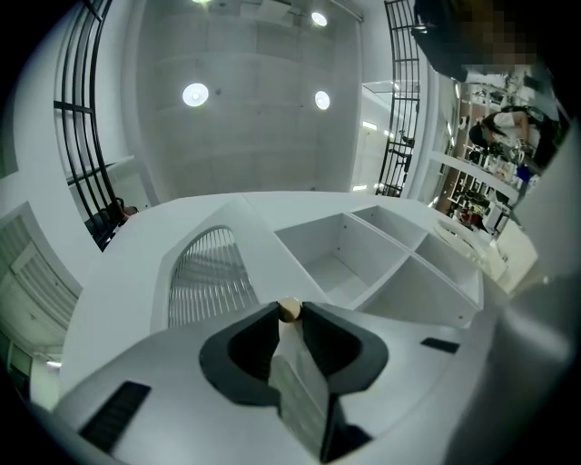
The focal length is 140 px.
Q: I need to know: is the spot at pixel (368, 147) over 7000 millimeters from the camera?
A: nope
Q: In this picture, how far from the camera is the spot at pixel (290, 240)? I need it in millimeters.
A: 491
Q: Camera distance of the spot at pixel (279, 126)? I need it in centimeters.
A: 363.5
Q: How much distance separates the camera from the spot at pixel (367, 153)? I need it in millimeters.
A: 4274
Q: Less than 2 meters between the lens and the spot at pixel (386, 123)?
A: nope
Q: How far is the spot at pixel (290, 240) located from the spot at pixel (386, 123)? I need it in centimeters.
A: 638.4
